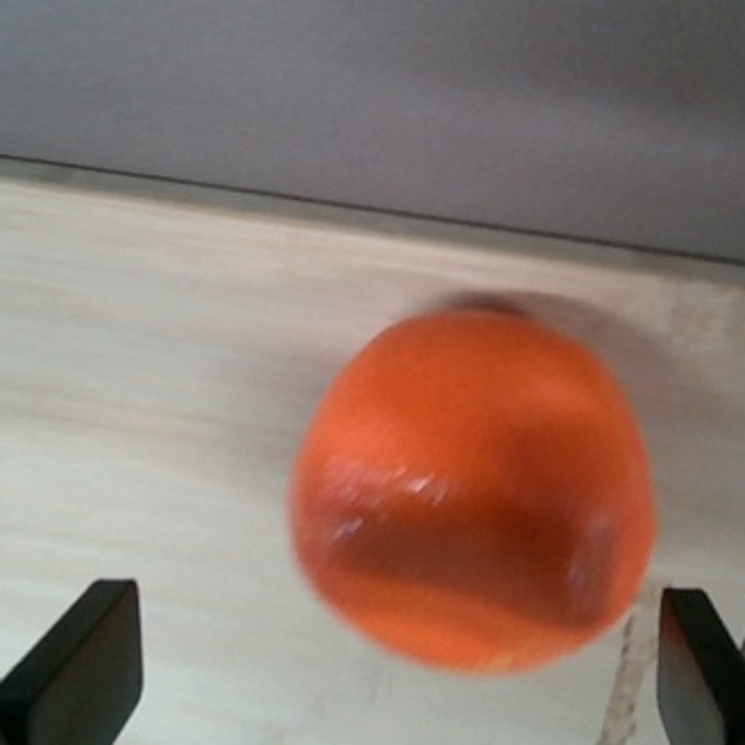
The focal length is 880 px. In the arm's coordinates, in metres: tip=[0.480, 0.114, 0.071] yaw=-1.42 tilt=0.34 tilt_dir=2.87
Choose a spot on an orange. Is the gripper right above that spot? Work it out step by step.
Orange: pixel (473, 509)
Where the gripper would land: (405, 620)
Gap right in the picture ≈ 0.013 m
Gap up in the picture ≈ 0.026 m
Picture right, in the arm's axes = (cos(yaw), sin(yaw)) = (cos(-1.42), sin(-1.42)) = (0.150, -0.989)
Picture up, in the arm's axes = (-sin(yaw), cos(yaw)) = (0.989, 0.150)
Move = gap right · picture right + gap up · picture up = 0.013 · (0.150, -0.989) + 0.026 · (0.989, 0.150) = (0.028, -0.009) m
Target = tip + move = (0.480, 0.114) + (0.028, -0.009) = (0.508, 0.105) m
Distance to move = √(0.028² + (-0.009)²) = 0.029 m
Lined up (within 0.02 m)? 0.029 ≥ 0.02, so no
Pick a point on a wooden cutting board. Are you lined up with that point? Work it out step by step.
Wooden cutting board: pixel (73, 373)
Where the gripper would land: (405, 620)
Gap right in the picture ≈ -0.097 m
Gap up in the picture ≈ 0.019 m
Picture right, in the arm's axes = (cos(yaw), sin(yaw)) = (cos(-1.42), sin(-1.42)) = (0.150, -0.989)
Picture up, in the arm's axes = (-sin(yaw), cos(yaw)) = (0.989, 0.150)
Move = gap right · picture right + gap up · picture up = -0.097 · (0.150, -0.989) + 0.019 · (0.989, 0.150) = (0.004, 0.099) m
Target = tip + move = (0.480, 0.114) + (0.004, 0.099) = (0.484, 0.213) m
Distance to move = √(0.004² + 0.099²) = 0.099 m
Lined up (within 0.02 m)? 0.099 ≥ 0.02, so no
